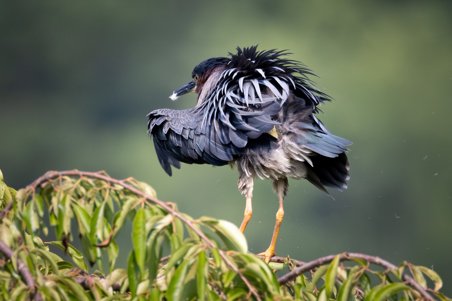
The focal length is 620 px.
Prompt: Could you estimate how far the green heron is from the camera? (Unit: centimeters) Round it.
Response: ~98 cm

